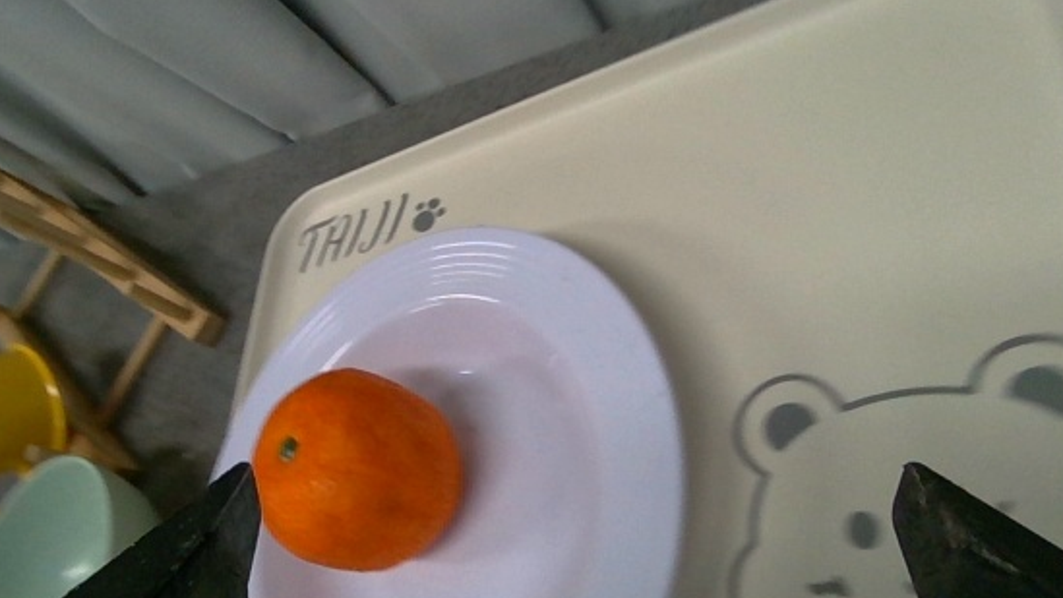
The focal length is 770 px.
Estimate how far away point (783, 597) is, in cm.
22.2
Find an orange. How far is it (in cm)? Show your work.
Location: (355, 465)
Opposite edges: (258, 439), (458, 506)
Apparent span = √((458 − 258)² + (506 − 439)²) = 211 px
Real span ≈ 7.5 cm
Distance from the camera = focal length × real span / apparent span = 770 × 7.5 / 211 = 27.4 cm
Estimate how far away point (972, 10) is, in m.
0.271
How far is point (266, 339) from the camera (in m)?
0.421
